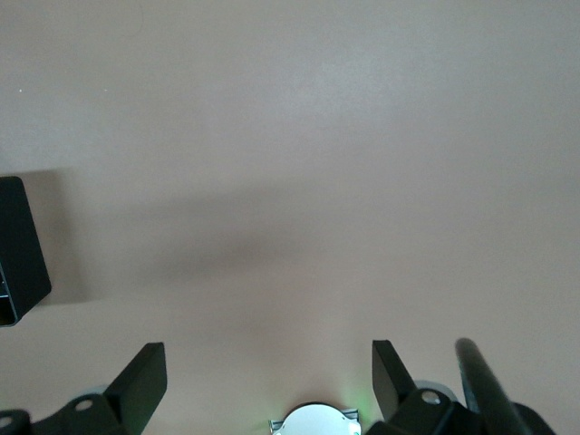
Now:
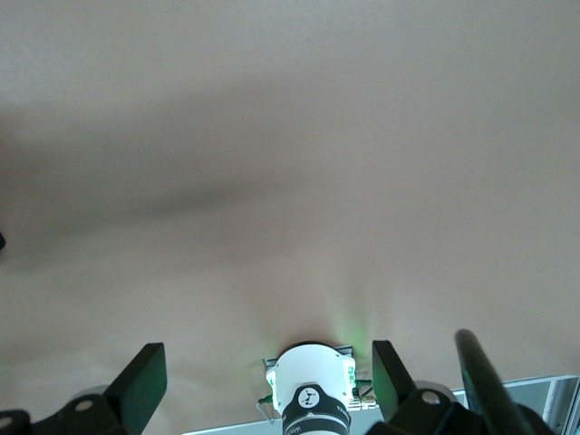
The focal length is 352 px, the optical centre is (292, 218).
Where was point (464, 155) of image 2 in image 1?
[453, 226]
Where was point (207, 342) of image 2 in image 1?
[216, 398]
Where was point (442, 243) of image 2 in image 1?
[440, 306]
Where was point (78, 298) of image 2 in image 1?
[101, 344]
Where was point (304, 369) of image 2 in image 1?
[309, 430]
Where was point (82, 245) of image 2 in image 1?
[117, 291]
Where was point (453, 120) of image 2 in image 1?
[442, 197]
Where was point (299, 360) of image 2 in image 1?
[305, 421]
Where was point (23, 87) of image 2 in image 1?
[99, 156]
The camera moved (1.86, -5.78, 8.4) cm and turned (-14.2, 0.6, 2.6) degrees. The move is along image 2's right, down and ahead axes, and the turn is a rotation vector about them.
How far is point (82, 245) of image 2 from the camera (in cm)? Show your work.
Match in image 1: (117, 291)
Lens distortion: small
Corrected for the turn = (117, 291) rotated by (14.2, -0.6, -2.6) degrees = (118, 211)
Parallax in x = 118 − 82 = 36 px
Pixels from centre = 118 − 292 = -174 px
Depth = (focal length × move right − pixels from centre × move ahead) / parallax = (352 × 1.86 − (-174) × 8.4) / 36 = (654.72 − (-1461.6)) / 36 = 2116.32 / 36 = 58.8 cm
